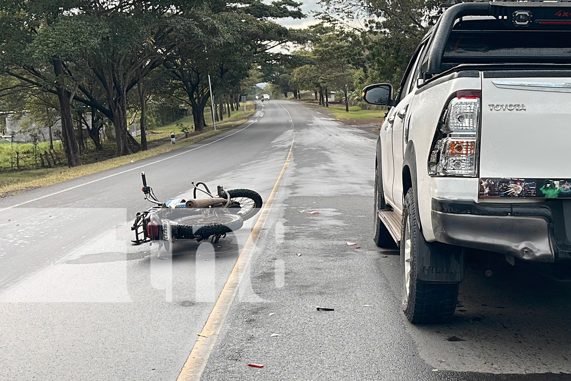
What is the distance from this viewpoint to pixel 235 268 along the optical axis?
6.79m

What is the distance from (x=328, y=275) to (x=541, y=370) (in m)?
2.78

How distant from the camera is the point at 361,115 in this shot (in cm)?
6956

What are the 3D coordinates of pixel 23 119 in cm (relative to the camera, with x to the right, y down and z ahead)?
(-2544, -685, 6050)

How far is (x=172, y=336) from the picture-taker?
4754 mm

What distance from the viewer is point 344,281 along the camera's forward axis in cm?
617

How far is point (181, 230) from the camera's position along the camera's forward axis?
7.52 meters

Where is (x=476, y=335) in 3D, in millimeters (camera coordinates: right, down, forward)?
(1410, 1065, 4594)

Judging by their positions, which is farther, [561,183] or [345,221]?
[345,221]

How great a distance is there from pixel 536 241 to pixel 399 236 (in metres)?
1.92

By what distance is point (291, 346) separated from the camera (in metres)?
4.45

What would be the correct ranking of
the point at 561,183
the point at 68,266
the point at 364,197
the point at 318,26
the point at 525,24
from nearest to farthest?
the point at 561,183 → the point at 525,24 → the point at 68,266 → the point at 364,197 → the point at 318,26

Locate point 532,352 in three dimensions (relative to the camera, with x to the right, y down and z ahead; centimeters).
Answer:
(167, 110, 422)

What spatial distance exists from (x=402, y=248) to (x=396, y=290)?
85 cm

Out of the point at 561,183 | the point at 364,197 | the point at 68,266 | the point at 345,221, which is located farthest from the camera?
the point at 364,197

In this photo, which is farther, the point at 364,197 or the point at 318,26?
the point at 318,26

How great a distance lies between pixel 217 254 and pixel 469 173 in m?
4.30

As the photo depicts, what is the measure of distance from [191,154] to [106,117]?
77.6 ft

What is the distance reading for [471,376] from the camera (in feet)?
12.6

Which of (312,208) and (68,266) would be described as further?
(312,208)

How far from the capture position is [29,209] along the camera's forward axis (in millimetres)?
12586

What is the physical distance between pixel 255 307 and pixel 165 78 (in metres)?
49.5

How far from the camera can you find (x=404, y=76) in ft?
23.3
